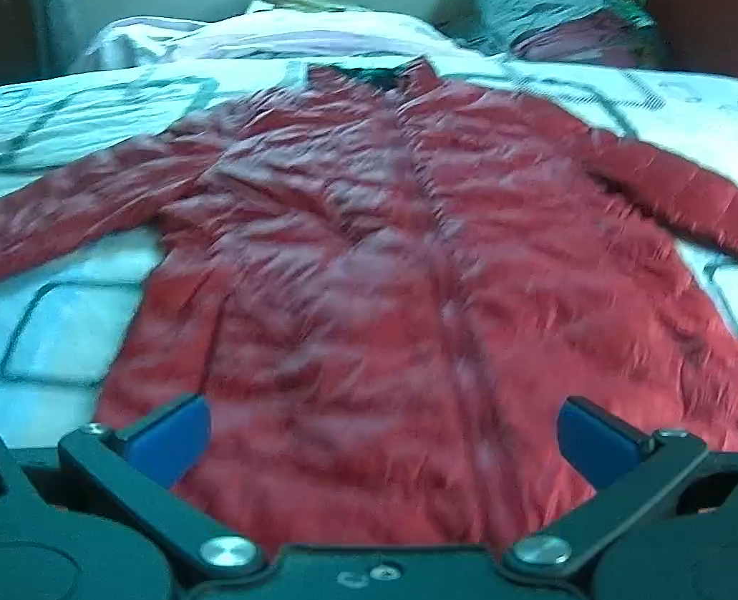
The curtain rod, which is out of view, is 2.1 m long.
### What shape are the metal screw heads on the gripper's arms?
Round

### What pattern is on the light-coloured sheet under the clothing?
It has dark outlines of rounded squares or rectangles on a pale background.

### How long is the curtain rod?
The curtain rod is 2.1 m long.

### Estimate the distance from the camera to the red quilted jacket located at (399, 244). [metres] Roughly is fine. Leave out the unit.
0.40

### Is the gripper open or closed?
It is open

